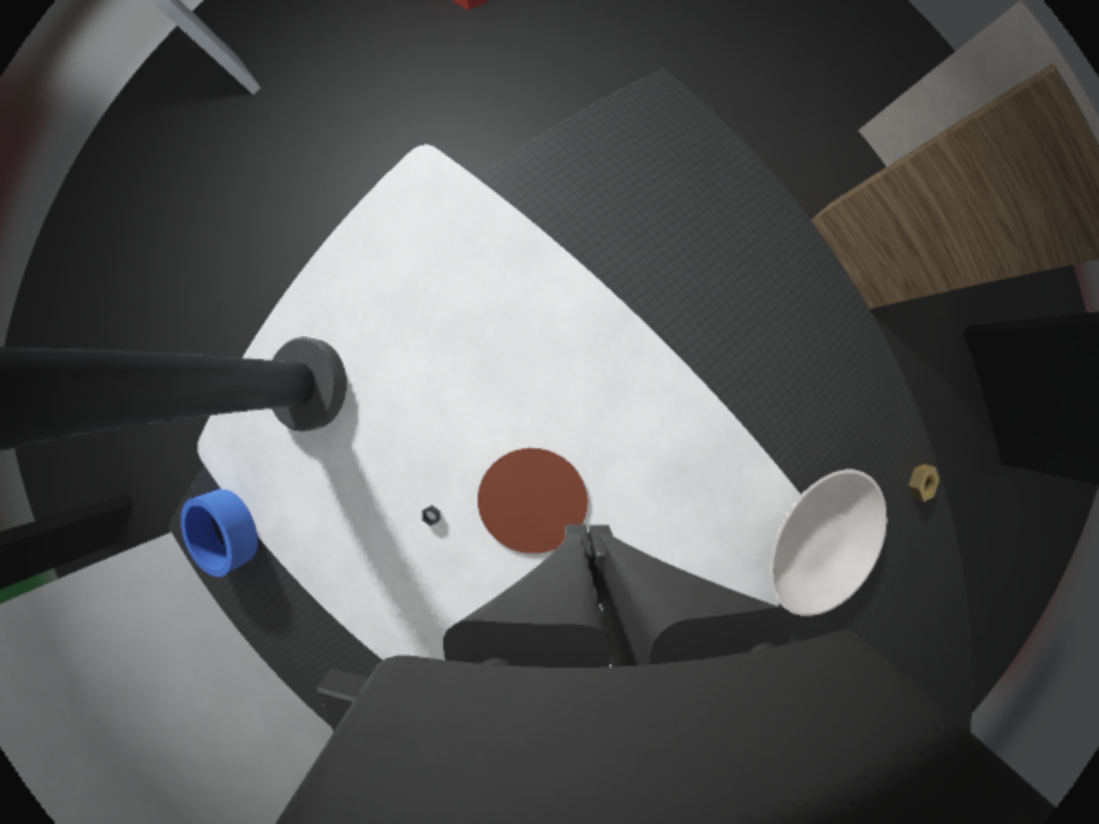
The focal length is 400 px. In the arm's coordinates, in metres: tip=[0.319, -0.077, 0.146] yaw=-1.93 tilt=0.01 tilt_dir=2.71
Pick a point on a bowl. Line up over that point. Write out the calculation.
Bowl: at (828, 543)
Where the gripper would land: (566, 445)
Offset right in the image ≈ 0.287 m
Offset up in the image ≈ -0.108 m
Image right, in the arm's axes = (cos(yaw), sin(yaw)) = (cos(-1.93), sin(-1.93)) = (-0.352, -0.936)
Image up, in the arm's axes = (-sin(yaw), cos(yaw)) = (0.936, -0.352)
Move = offset right · image right + offset up · image up = 0.287 · (-0.352, -0.936) + (-0.108) · (0.936, -0.352) = (-0.202, -0.231) m
New position = tip + move = (0.319, -0.077) + (-0.202, -0.231) = (0.117, -0.308) m
Distance to move = √((-0.202)² + (-0.231)²) = 0.307 m
Lined up before moving (within 0.02 m)? 0.307 ≥ 0.02, so no
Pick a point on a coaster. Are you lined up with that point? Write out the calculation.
Coaster: at (531, 500)
Where the gripper would land: (566, 445)
Offset right in the image ≈ -0.030 m
Offset up in the image ≈ -0.049 m
Image right, in the arm's axes = (cos(yaw), sin(yaw)) = (cos(-1.93), sin(-1.93)) = (-0.352, -0.936)
Image up, in the arm's axes = (-sin(yaw), cos(yaw)) = (0.936, -0.352)
Move = offset right · image right + offset up · image up = -0.030 · (-0.352, -0.936) + (-0.049) · (0.936, -0.352) = (-0.035, 0.045) m
New position = tip + move = (0.319, -0.077) + (-0.035, 0.045) = (0.284, -0.032) m
Distance to move = √((-0.035)² + 0.045²) = 0.057 m
Lined up (within 0.02 m)? 0.057 ≥ 0.02, so no
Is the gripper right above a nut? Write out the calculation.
Nut: at (426, 519)
Where the gripper would land: (566, 445)
Offset right in the image ≈ -0.125 m
Offset up in the image ≈ -0.071 m
Image right, in the arm's axes = (cos(yaw), sin(yaw)) = (cos(-1.93), sin(-1.93)) = (-0.352, -0.936)
Image up, in the arm's axes = (-sin(yaw), cos(yaw)) = (0.936, -0.352)
Move = offset right · image right + offset up · image up = -0.125 · (-0.352, -0.936) + (-0.071) · (0.936, -0.352) = (-0.022, 0.142) m
New position = tip + move = (0.319, -0.077) + (-0.022, 0.142) = (0.297, 0.065) m
Distance to move = √((-0.022)² + 0.142²) = 0.144 m
Lined up (within 0.02 m)? 0.144 ≥ 0.02, so no
